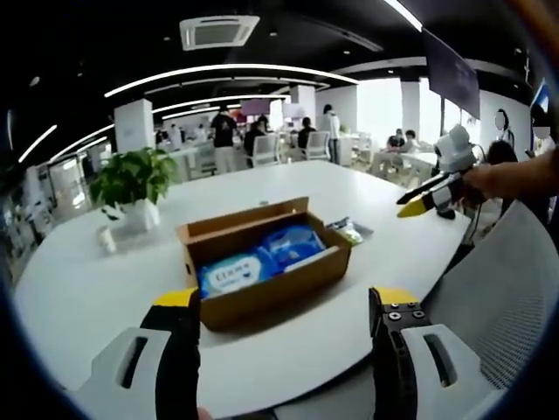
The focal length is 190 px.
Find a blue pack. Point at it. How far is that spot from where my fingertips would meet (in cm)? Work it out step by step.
Where the fingertips would meet: pixel (282, 280), depth ≈ 12.4 cm
Blue pack: pixel (298, 242), depth ≈ 38.6 cm
Forward = object depth − fingertip depth = 38.6 − 12.4 = 26.2 cm
Right of the fingertips ≈ 2.9 cm
Down from the fingertips ≈ 2.2 cm
Straight-line distance = √(forward² + right² + down²) = √(26.2² + 2.9² + 2.2²) = 26.5 cm
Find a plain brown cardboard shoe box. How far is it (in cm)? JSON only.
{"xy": [212, 240], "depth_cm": 35.4}
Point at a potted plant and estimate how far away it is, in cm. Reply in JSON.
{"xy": [141, 185], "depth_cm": 46.0}
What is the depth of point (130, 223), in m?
0.499
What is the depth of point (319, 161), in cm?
139.7
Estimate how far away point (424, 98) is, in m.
3.050
